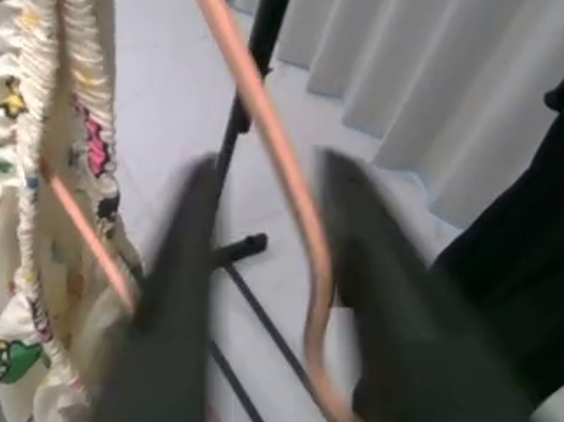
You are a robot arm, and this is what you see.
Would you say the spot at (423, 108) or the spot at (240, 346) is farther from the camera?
spot at (423, 108)
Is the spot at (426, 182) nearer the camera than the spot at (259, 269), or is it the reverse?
spot at (259, 269)
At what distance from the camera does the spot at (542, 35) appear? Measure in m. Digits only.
1.30
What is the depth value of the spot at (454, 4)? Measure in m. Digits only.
1.42
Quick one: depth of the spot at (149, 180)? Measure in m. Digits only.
1.48
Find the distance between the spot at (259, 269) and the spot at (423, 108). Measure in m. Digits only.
0.67
